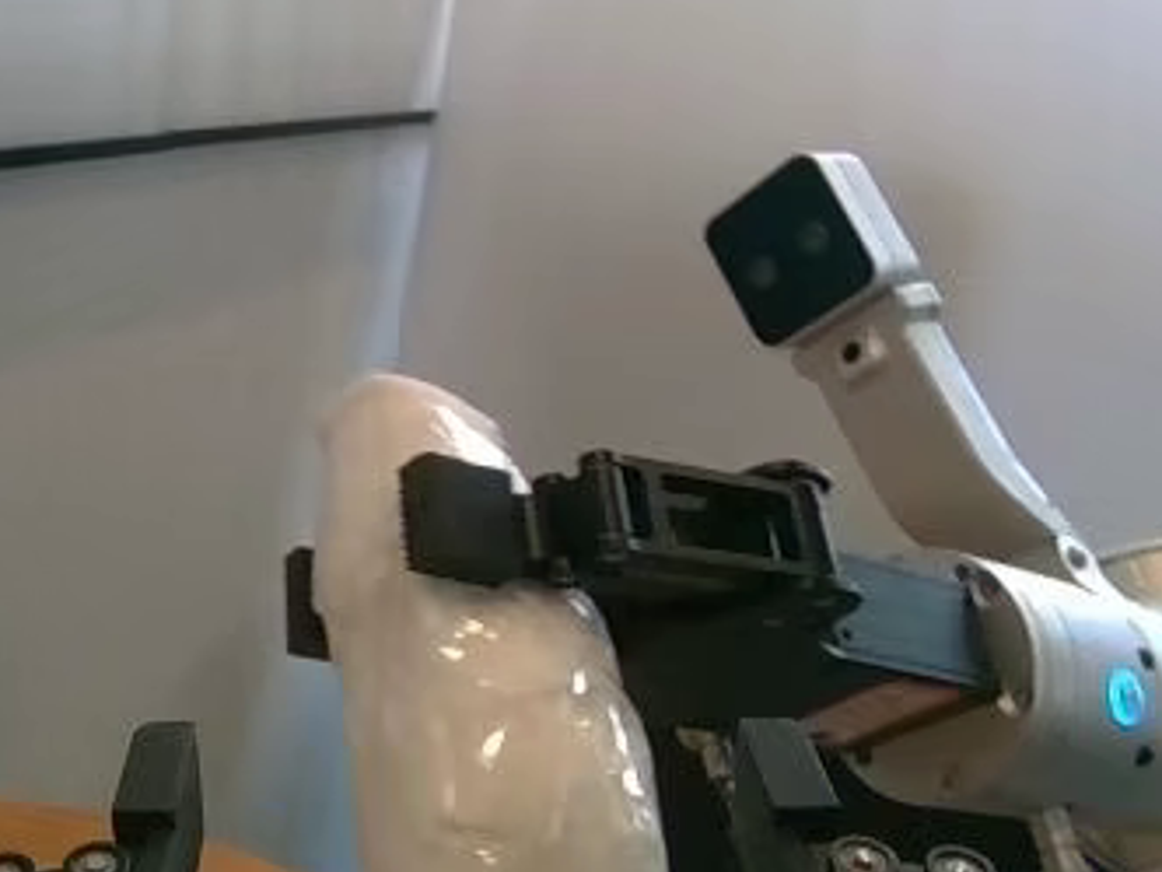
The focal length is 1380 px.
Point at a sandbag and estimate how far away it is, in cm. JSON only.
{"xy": [509, 814], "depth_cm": 17.7}
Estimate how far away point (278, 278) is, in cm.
110.6
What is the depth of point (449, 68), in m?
1.278
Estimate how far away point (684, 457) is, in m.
1.280
